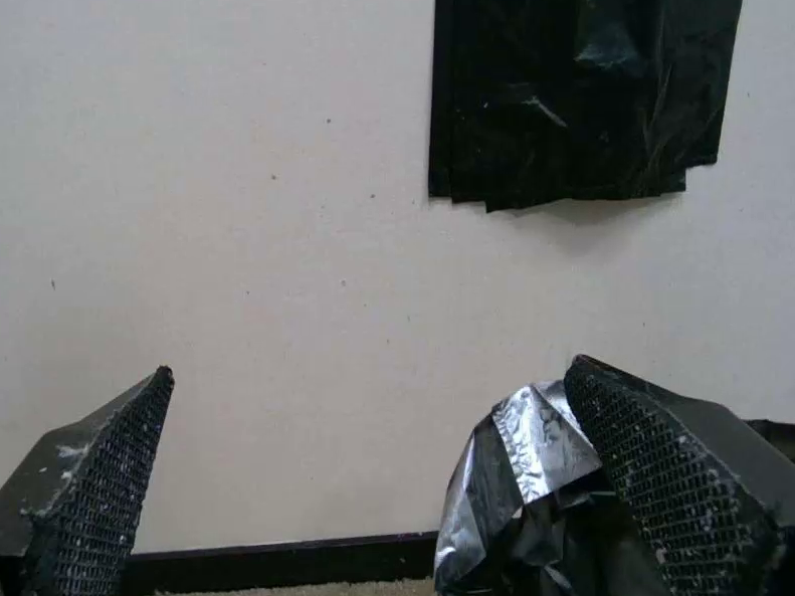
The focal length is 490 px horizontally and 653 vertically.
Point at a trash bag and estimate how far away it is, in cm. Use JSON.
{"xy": [580, 82], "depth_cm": 48.0}
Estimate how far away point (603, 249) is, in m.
0.56
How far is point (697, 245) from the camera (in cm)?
55.7
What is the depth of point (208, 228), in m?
0.55
